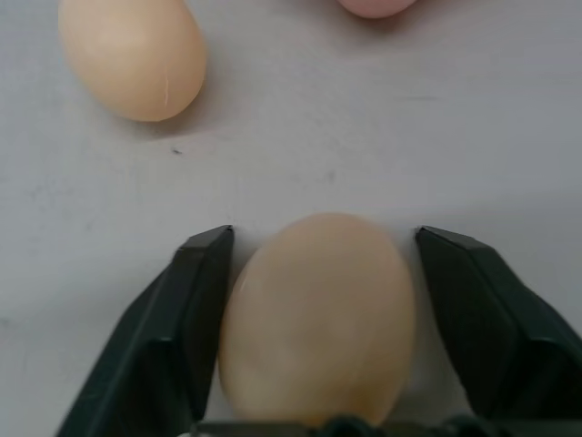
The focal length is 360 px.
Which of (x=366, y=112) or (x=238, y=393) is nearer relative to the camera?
(x=238, y=393)

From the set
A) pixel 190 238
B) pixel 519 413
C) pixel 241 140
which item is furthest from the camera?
pixel 241 140

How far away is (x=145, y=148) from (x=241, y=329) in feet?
0.22

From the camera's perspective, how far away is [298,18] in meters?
0.13

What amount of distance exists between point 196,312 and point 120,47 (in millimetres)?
68

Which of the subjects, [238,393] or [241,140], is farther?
[241,140]

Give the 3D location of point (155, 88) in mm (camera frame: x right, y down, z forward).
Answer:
(-36, -35, 94)

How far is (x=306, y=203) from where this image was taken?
106 millimetres

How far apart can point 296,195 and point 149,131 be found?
52mm

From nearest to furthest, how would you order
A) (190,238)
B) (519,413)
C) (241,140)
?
(519,413) → (190,238) → (241,140)

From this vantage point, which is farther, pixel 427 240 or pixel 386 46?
pixel 386 46

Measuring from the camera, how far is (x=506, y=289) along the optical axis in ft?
0.22

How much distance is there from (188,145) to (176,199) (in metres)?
0.02

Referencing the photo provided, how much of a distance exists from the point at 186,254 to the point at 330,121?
0.06 meters

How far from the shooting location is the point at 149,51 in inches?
3.50

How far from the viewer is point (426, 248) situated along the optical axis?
0.09 meters

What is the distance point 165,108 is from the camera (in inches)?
3.92

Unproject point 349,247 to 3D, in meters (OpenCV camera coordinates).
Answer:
(0.013, 0.006, 0.080)

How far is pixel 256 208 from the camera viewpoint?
0.10 meters

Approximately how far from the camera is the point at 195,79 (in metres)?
0.10

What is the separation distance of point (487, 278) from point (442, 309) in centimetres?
1.8

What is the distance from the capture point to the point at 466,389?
74 mm

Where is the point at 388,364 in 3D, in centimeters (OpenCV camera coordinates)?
(2.0, 2.9, 7.2)
